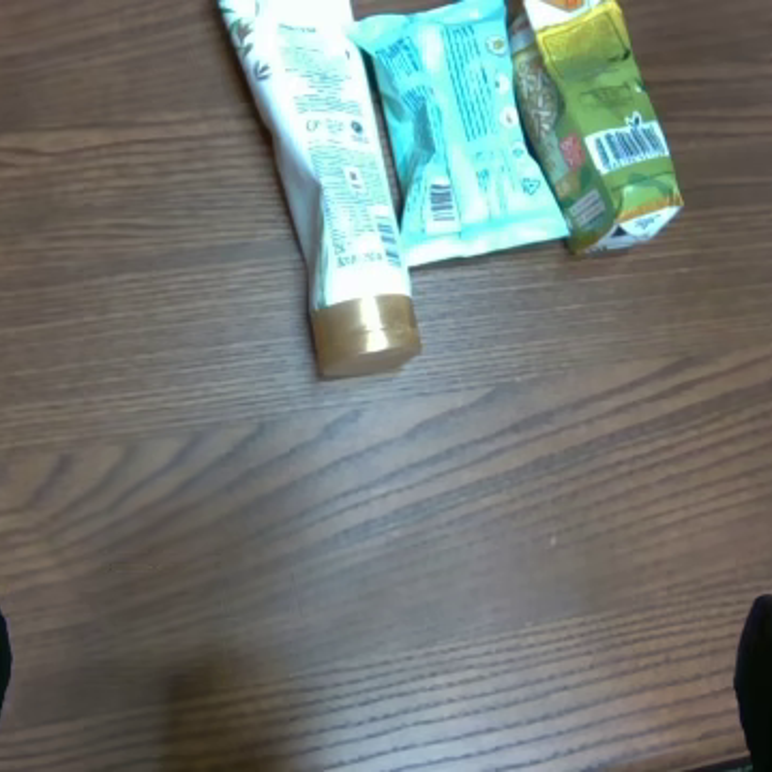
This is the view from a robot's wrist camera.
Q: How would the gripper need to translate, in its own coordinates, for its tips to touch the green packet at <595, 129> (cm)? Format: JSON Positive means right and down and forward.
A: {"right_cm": 10.7, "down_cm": -3.8, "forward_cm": 26.7}
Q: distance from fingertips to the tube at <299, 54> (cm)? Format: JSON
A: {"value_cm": 30.5}
